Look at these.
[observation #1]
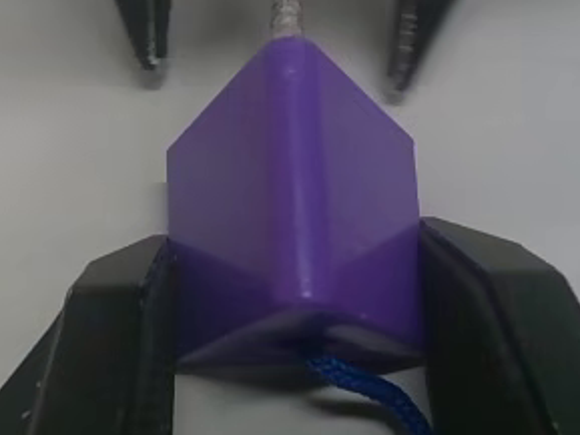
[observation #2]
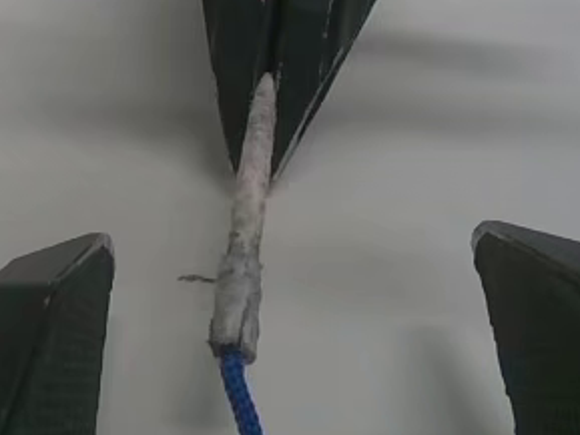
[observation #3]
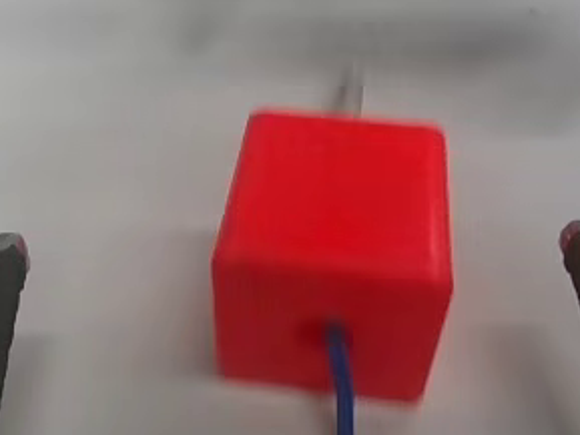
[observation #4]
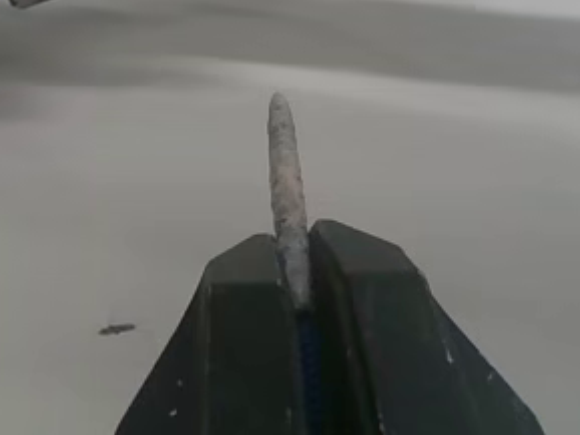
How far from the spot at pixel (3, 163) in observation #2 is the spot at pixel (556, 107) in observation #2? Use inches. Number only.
4.3
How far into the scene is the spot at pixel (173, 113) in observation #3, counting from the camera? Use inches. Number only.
6.0
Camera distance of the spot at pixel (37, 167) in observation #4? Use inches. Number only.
8.3
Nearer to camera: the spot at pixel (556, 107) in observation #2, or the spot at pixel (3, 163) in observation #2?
spot at pixel (3, 163) in observation #2
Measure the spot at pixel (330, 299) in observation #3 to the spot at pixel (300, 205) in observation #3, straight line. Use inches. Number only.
0.5
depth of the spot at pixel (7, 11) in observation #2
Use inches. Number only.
6.5
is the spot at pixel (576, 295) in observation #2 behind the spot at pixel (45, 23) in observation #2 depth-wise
no
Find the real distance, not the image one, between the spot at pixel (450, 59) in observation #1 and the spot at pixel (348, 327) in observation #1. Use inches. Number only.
2.3
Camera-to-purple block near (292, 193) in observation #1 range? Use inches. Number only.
3.1
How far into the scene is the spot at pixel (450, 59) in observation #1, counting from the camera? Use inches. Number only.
4.8
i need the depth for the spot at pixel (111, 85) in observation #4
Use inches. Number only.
9.8
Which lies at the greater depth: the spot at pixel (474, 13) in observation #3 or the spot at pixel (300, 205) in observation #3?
spot at pixel (474, 13) in observation #3
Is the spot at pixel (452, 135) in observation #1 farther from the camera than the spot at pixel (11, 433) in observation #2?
yes
